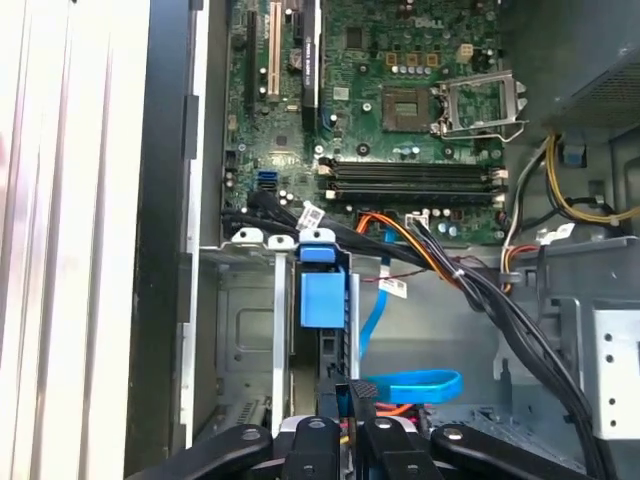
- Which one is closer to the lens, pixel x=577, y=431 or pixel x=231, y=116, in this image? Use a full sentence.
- Comparing pixel x=577, y=431 with pixel x=231, y=116, the nearer to the camera is pixel x=577, y=431.
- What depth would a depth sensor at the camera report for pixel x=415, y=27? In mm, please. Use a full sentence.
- From the viewpoint of this photo, pixel x=415, y=27 is 360 mm away.
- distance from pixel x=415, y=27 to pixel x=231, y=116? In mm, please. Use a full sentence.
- The 3D distance between pixel x=415, y=27 and pixel x=231, y=116 comes to 187 mm.
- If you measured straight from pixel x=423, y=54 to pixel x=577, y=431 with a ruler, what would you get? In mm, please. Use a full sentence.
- distance from pixel x=423, y=54 to pixel x=577, y=431 is roughly 314 mm
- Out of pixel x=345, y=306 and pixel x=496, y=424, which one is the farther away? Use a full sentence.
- For pixel x=345, y=306 versus pixel x=496, y=424, the deeper object is pixel x=496, y=424.
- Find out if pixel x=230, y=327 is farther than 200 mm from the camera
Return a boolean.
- True
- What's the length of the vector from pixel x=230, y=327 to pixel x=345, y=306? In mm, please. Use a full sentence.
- In the real scene, pixel x=230, y=327 and pixel x=345, y=306 are separated by 174 mm, point to point.
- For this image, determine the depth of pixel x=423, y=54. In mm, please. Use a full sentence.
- Pixel x=423, y=54 lies at roughly 357 mm from the camera.
